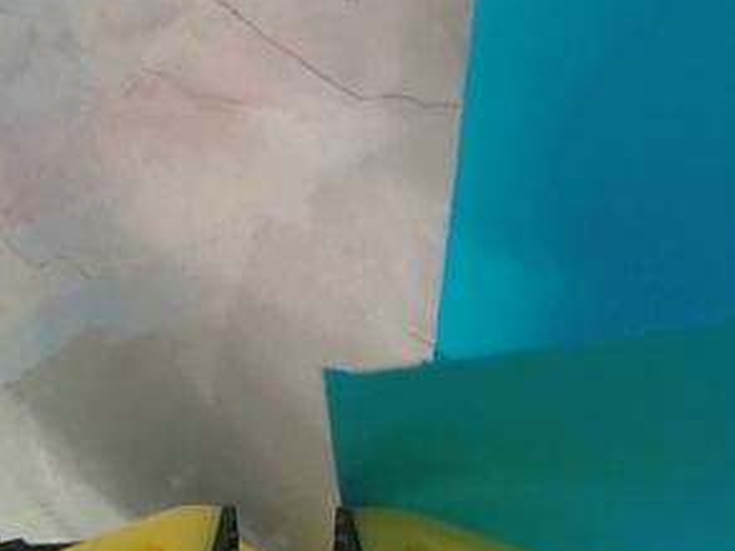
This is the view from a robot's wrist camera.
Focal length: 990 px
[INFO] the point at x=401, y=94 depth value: 11.3 cm
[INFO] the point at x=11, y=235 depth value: 20.3 cm
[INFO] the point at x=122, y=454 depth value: 21.1 cm
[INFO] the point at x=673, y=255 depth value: 9.8 cm
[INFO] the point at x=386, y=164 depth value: 11.9 cm
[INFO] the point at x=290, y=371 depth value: 15.3 cm
